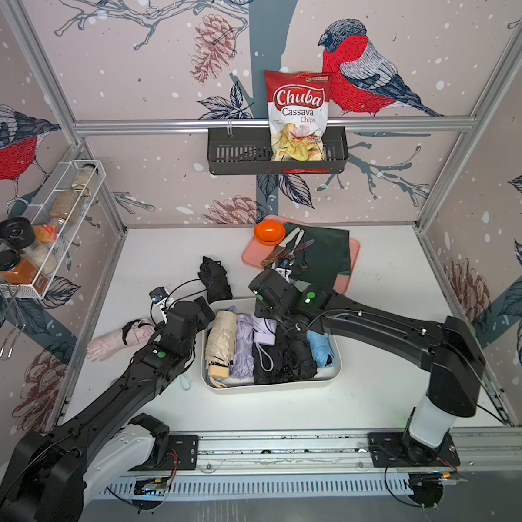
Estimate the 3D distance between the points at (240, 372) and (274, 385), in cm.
9.8
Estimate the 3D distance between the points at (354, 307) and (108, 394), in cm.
43.2
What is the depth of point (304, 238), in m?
1.179
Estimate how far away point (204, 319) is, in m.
0.660
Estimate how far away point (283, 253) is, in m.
1.142
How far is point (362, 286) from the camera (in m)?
1.049
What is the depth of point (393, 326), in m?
0.498
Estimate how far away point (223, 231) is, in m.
1.261
